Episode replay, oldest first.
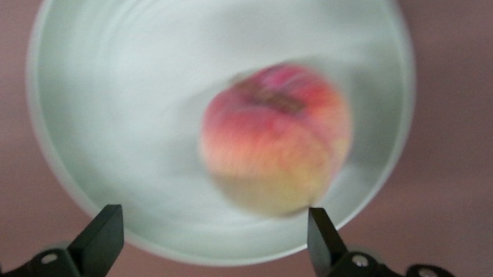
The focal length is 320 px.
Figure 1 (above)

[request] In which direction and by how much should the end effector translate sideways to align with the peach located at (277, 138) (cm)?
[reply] right 3.2
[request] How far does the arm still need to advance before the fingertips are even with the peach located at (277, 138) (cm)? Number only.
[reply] 1.0
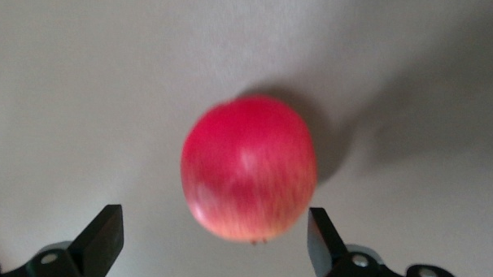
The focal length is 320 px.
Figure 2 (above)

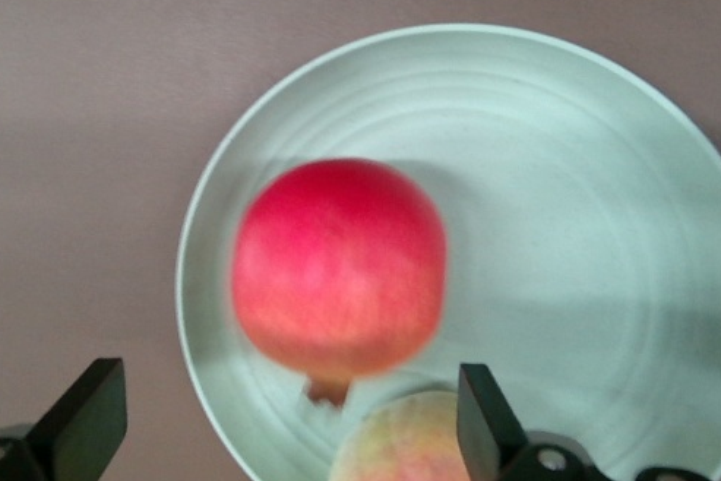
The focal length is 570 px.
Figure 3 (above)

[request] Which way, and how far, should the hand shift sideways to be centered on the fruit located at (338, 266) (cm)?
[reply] right 1.2
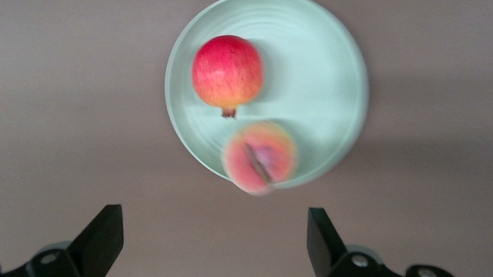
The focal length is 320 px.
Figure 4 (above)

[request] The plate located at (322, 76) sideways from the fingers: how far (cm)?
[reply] right 10.8
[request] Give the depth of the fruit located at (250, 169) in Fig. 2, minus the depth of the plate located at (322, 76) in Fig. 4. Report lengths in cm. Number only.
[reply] -20.4
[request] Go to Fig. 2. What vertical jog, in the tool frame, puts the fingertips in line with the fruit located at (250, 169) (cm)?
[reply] up 2.5
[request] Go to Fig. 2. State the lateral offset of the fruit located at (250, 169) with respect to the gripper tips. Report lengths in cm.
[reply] right 1.6
